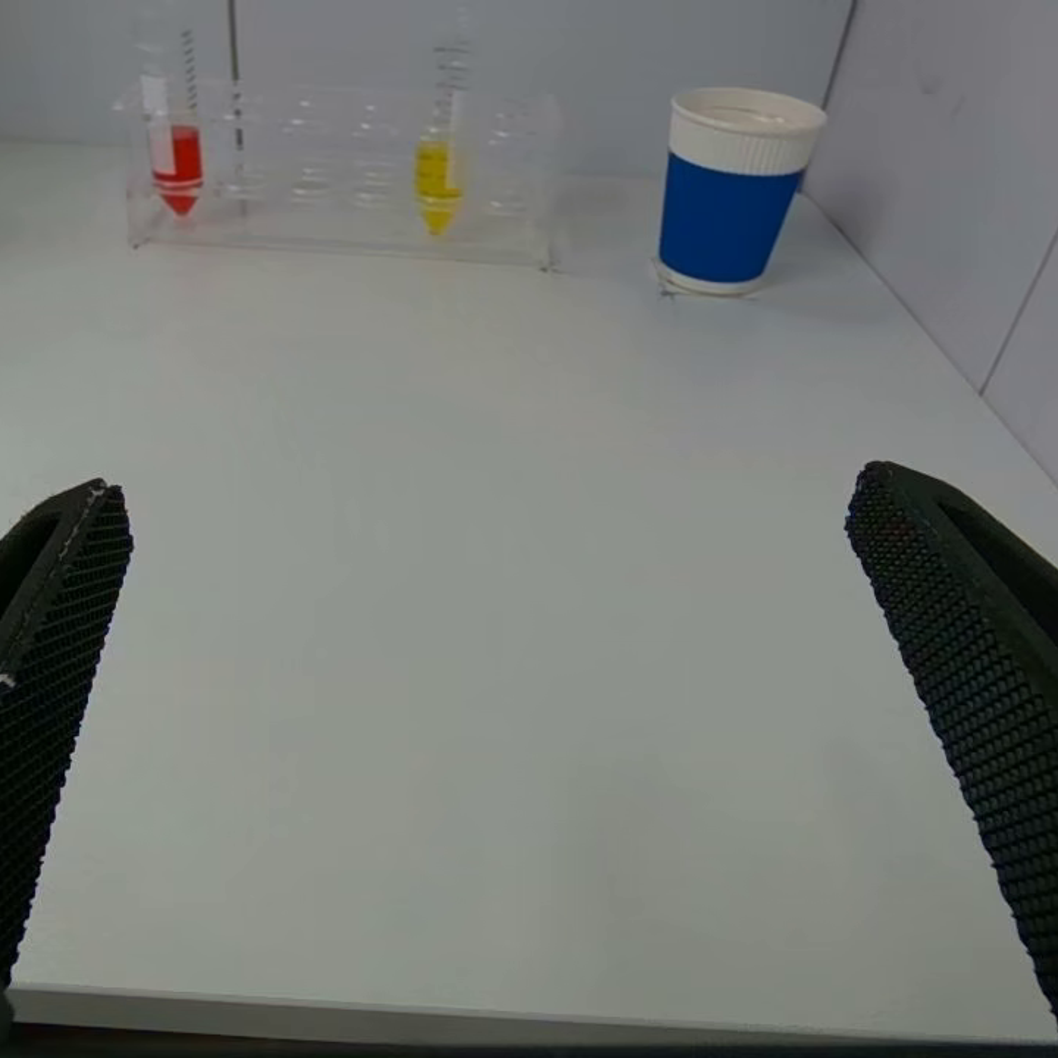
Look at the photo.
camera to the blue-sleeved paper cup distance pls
Close to 456 mm.
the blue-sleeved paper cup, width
Best guess: 62 mm.
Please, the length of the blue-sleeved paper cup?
around 110 mm
